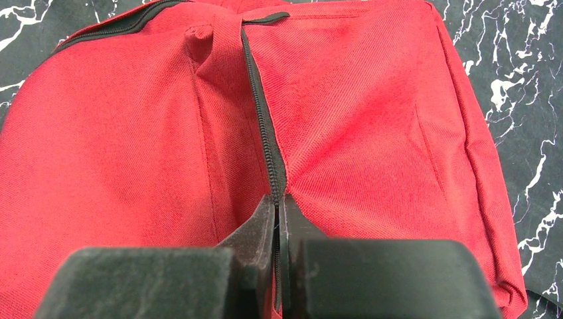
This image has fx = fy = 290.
Prompt: I'm wondering how far pixel 461,35 is from pixel 155,153. (in millimetres)
Response: roughly 374 mm

Prompt: Distance of pixel 274,226 relative to pixel 427,78? (in millimetres)
Response: roughly 214 mm

Prompt: Is pixel 461,35 located more distant from the camera compared to pixel 264,46?
Response: yes

Prompt: Estimate how far from the lens pixel 116,183 is. (in millimetres)
Response: roughly 217 mm

Prompt: Check whether pixel 274,226 lies at a greater depth than pixel 427,78.
Response: no

Prompt: Looking at this photo, what's the depth of pixel 155,153? (in millimetres)
Response: roughly 217 mm

